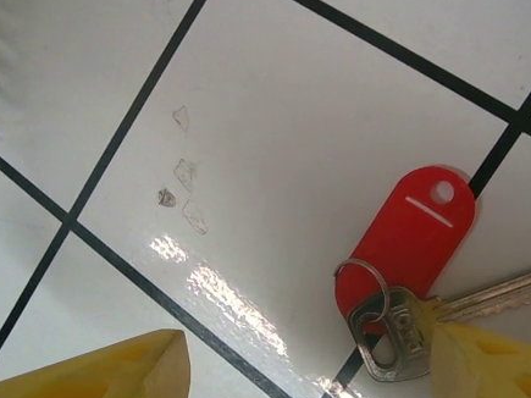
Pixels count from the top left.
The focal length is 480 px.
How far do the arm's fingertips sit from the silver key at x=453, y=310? 5.0 centimetres
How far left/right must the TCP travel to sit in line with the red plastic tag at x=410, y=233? Right by 2.8 centimetres
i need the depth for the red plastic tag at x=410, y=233 12.8 centimetres
